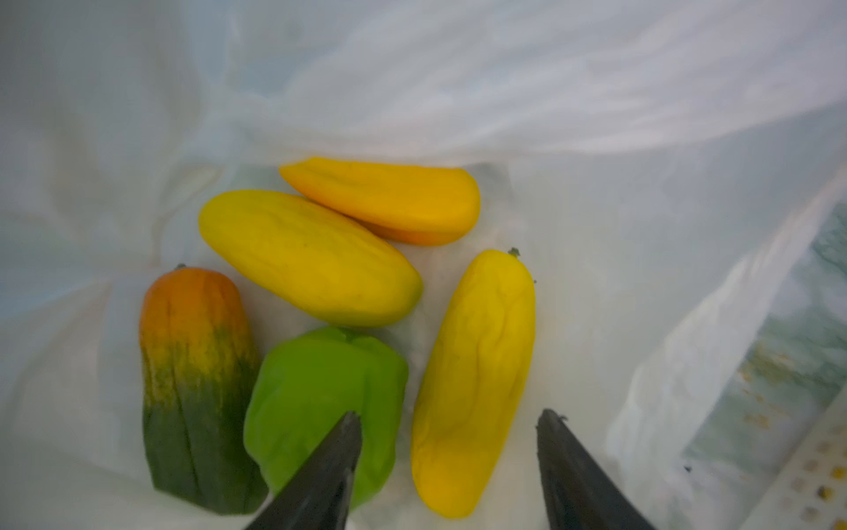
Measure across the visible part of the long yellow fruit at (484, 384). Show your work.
Physical size ≈ 4.7 cm
Opposite edges: (427, 365), (521, 397)
Size in the image = √((521 - 427)² + (397 - 365)²) = 99 px
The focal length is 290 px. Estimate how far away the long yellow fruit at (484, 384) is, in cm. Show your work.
Depth = focal length · physical size / size in the image = 290 · 4.7 / 99 = 13.8 cm
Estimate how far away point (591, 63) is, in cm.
21.5
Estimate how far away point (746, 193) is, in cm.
18.7
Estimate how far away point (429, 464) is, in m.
0.135
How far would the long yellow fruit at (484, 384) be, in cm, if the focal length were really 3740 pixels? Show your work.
Depth = focal length · physical size / size in the image = 3740 · 4.7 / 99 = 177.6 cm
